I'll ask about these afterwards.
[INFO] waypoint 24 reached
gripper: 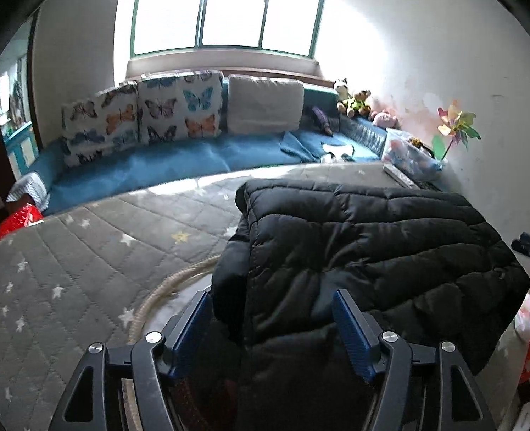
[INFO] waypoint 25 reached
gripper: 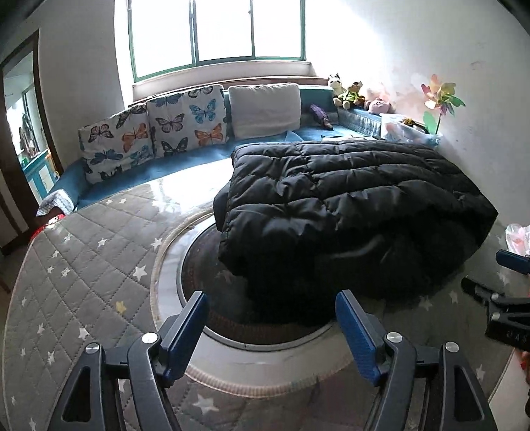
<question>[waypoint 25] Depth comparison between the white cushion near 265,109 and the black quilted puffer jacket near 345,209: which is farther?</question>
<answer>The white cushion is further.</answer>
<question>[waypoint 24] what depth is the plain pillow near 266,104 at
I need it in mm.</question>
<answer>Roughly 1583 mm.</answer>
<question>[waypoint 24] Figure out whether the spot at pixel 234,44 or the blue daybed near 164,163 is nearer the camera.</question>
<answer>The blue daybed near 164,163 is closer.</answer>
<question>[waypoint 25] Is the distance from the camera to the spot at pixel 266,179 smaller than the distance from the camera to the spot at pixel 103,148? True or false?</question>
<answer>true</answer>
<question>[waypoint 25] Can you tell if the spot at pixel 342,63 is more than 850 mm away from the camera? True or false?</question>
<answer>true</answer>
